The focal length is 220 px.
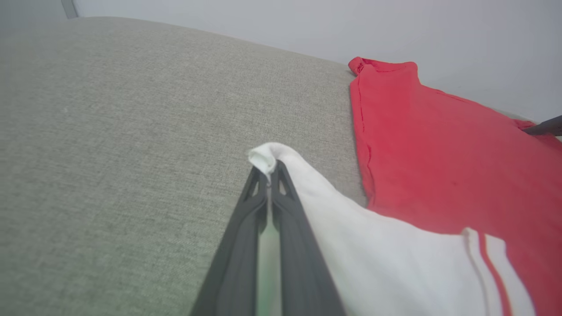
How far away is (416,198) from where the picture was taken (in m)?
0.15

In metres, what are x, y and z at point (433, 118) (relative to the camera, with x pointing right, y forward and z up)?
(0.170, 0.232, 0.036)

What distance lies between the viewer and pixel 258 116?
0.18m

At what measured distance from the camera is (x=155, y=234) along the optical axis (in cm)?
10.9

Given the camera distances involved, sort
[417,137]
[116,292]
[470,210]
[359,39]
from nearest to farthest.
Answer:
[116,292] → [470,210] → [417,137] → [359,39]

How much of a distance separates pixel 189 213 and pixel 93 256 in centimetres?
4.6

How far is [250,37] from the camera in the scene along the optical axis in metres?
0.49

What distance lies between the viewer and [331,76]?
0.895ft

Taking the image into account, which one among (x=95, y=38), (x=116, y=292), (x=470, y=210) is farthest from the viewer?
(x=95, y=38)

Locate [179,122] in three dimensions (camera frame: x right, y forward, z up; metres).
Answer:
(-0.075, 0.162, 0.022)

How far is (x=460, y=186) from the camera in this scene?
171mm

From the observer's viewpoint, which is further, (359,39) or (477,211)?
(359,39)

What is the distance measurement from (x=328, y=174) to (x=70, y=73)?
0.24 meters

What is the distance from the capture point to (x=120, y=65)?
20.4cm

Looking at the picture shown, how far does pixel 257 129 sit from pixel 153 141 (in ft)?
0.24

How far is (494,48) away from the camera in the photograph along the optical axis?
445 millimetres

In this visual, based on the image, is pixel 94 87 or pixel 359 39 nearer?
pixel 94 87

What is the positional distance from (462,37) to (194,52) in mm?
542

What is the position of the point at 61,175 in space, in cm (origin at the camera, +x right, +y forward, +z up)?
(-12.5, 11.9, -1.4)

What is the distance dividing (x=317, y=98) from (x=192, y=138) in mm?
131

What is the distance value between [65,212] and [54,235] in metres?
0.01

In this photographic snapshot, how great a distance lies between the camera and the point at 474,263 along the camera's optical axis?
136mm
